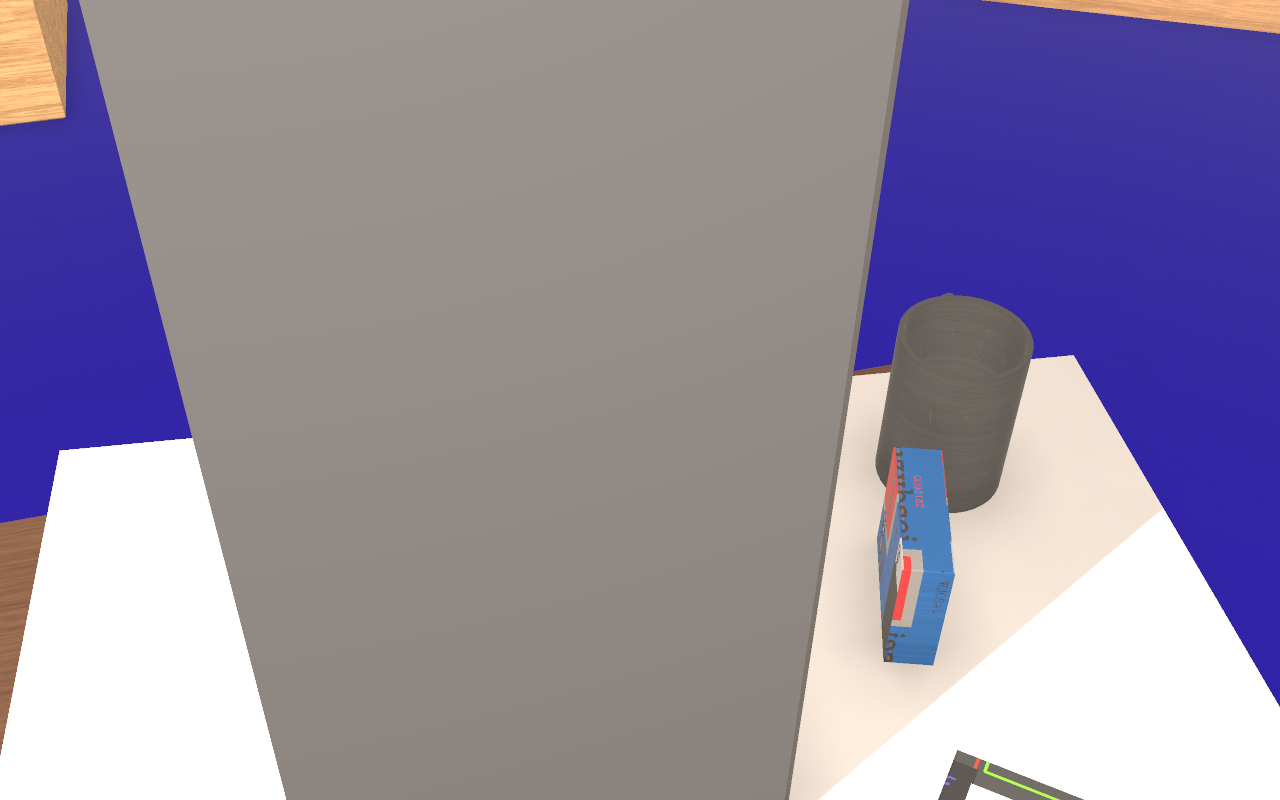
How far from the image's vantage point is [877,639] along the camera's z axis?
2.550 ft

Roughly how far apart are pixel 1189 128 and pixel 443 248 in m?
2.699

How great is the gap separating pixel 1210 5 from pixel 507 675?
300.5cm

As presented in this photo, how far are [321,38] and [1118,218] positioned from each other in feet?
7.953

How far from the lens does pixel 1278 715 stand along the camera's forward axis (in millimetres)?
745

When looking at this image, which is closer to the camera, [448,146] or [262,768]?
[448,146]

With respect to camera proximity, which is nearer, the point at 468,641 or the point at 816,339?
the point at 816,339

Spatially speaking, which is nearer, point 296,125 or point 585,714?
point 296,125

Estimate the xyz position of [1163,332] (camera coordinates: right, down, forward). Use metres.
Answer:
(0.849, -0.109, 2.372)

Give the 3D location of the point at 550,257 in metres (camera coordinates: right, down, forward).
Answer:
(-0.027, -0.043, 0.446)

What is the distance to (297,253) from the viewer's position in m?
0.431

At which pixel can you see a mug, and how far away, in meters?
(953,400), 0.790 meters

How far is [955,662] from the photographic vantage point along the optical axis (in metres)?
0.767

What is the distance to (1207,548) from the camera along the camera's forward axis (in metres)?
2.020

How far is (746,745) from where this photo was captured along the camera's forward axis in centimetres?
63.7

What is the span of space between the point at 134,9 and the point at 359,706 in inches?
11.85

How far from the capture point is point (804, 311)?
47.6 centimetres

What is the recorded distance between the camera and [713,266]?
1.504 ft
